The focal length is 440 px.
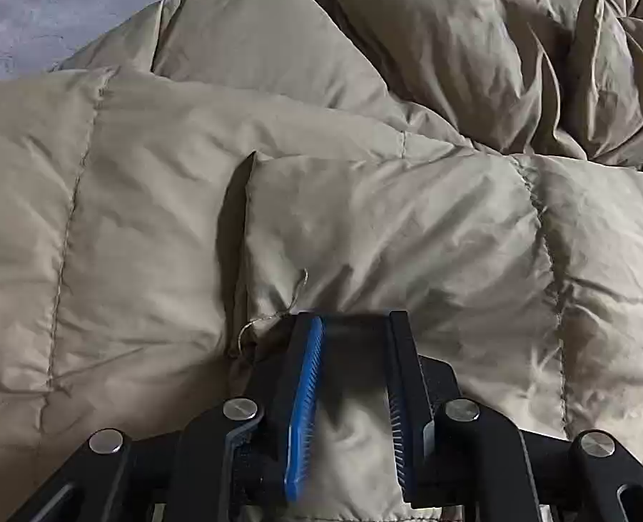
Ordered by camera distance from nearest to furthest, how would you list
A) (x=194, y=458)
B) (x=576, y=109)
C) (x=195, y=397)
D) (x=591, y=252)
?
1. (x=194, y=458)
2. (x=195, y=397)
3. (x=591, y=252)
4. (x=576, y=109)

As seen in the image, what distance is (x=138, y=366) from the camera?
0.11 metres

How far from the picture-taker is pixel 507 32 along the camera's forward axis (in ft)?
0.52

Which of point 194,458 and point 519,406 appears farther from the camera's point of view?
point 519,406

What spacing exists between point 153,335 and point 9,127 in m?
0.08

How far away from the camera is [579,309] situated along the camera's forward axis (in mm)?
125

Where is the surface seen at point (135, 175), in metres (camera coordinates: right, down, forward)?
(-0.054, -0.023, 0.118)

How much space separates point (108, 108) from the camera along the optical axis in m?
0.12

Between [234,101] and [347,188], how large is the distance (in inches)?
1.79

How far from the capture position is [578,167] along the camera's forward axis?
0.15m

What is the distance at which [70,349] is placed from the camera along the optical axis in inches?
4.26

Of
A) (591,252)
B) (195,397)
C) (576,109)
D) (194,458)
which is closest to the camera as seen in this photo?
(194,458)

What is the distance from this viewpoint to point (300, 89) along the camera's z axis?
148 millimetres

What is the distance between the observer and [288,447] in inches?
3.00

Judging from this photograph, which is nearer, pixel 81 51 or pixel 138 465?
pixel 138 465

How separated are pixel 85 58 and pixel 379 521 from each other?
188 mm

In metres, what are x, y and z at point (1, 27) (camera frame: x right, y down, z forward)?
(-0.201, -0.134, 0.189)

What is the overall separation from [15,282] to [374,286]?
0.343 feet

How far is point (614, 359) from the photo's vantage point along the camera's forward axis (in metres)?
0.12

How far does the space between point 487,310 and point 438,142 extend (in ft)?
0.19

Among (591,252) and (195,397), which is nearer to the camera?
(195,397)

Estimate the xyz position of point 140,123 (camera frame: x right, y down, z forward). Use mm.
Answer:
(-56, -41, 122)

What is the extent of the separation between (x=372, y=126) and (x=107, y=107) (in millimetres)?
87
